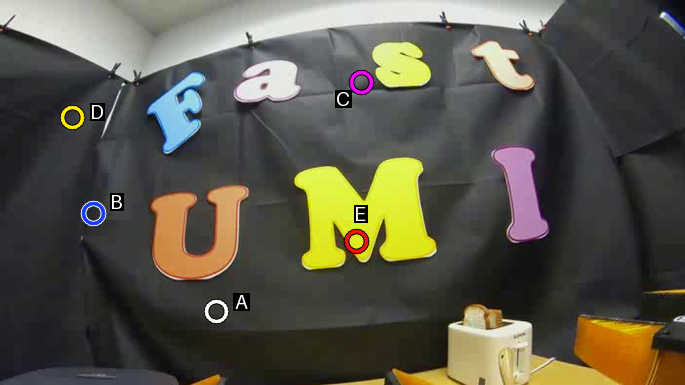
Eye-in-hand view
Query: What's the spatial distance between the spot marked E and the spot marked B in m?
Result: 0.889
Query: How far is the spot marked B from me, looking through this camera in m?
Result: 0.820
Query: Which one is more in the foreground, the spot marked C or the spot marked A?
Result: spot marked A
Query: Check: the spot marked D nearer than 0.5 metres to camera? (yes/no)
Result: No
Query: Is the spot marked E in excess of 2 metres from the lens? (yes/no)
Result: No
